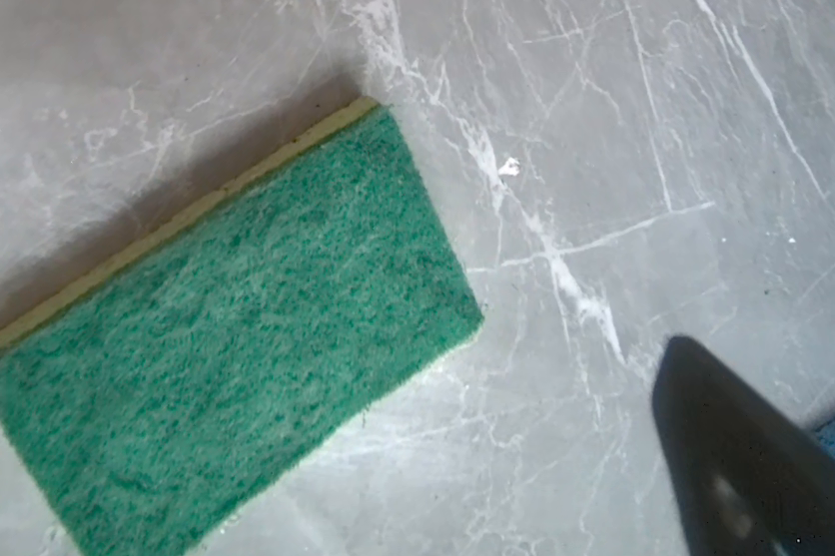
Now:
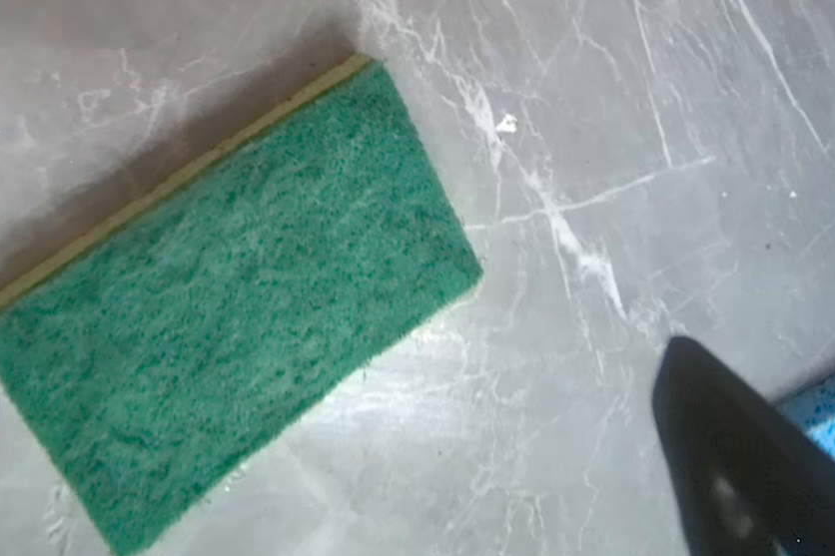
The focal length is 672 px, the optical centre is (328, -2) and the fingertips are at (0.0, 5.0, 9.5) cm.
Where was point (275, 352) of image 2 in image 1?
[275, 397]
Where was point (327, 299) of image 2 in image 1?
[328, 344]
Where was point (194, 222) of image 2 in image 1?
[198, 265]
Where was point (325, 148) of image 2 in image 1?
[329, 192]
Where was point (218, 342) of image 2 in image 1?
[218, 387]
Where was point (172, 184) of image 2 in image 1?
[176, 225]
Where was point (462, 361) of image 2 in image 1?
[460, 404]
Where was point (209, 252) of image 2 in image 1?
[212, 295]
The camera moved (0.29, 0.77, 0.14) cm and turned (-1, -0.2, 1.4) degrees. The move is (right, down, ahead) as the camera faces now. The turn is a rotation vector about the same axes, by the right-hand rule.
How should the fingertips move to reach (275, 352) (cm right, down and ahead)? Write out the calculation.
Match in image 1: (275, 397)
Lens distortion: small, but non-square pixels can throw off triangulation
Estimated depth ≈ 17.4 cm
Right of the camera ≈ -1.4 cm
Down from the camera ≈ 8.6 cm
From the fingertips = (right, down, depth) - fingertips = (-1.4, 8.6, 17.4) - (0.0, 5.0, 9.5) = (-1.4, 3.6, 7.9) cm
Between the fingers? no
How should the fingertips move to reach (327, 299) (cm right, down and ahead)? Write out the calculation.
Match in image 1: (328, 344)
Lens distortion: small, but non-square pixels can throw off triangulation
Estimated depth ≈ 17.7 cm
Right of the camera ≈ 0.0 cm
Down from the camera ≈ 7.5 cm
From the fingertips = (right, down, depth) - fingertips = (0.0, 7.5, 17.7) - (0.0, 5.0, 9.5) = (0.0, 2.5, 8.2) cm
Between the fingers? no
